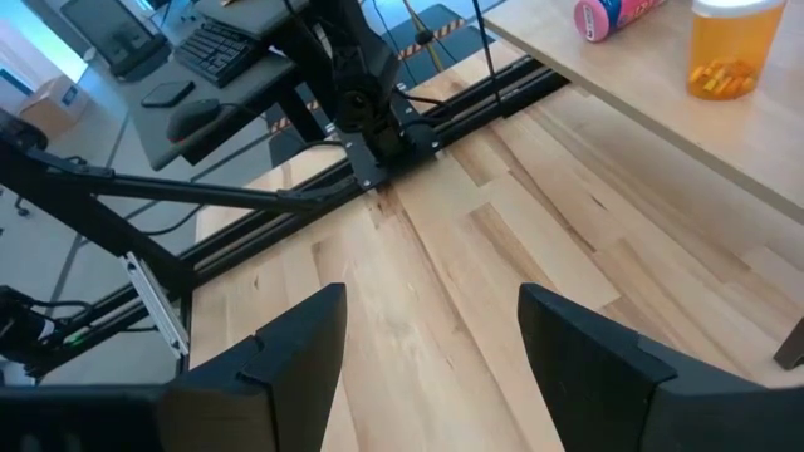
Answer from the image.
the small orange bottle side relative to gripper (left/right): Right.
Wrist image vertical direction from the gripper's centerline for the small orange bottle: Up.
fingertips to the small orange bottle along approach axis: 164 mm.
